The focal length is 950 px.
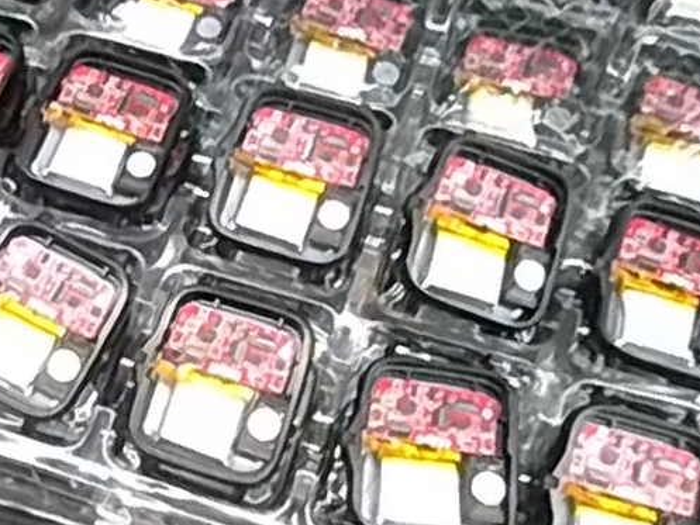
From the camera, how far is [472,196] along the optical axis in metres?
0.244

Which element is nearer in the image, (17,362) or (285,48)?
(17,362)

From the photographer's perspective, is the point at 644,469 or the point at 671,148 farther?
the point at 671,148

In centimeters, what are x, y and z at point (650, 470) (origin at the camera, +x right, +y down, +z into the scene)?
(6.8, 4.9, 23.0)

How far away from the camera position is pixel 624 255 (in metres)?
0.247

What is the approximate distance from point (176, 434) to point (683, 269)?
0.131 metres

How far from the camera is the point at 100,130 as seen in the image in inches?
9.72

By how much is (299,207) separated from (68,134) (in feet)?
0.211

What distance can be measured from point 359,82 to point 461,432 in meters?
0.105

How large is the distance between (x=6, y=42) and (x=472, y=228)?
0.136 metres

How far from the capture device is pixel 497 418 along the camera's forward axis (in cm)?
22.7

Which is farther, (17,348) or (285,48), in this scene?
(285,48)

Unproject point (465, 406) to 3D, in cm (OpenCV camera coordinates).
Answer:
(2.6, 3.4, 22.7)

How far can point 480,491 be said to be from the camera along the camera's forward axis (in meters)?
0.218

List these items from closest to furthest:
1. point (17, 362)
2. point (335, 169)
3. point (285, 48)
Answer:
1. point (17, 362)
2. point (335, 169)
3. point (285, 48)

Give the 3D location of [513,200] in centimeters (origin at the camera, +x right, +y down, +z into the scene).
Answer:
(3.9, -1.5, 24.7)

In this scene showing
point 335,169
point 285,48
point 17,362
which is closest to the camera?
point 17,362

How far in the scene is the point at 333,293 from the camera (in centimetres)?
24.7

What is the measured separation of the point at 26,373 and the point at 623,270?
149 millimetres

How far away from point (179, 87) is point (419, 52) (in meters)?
0.067

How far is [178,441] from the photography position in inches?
8.69

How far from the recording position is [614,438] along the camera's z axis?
9.07 inches

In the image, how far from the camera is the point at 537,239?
246 mm
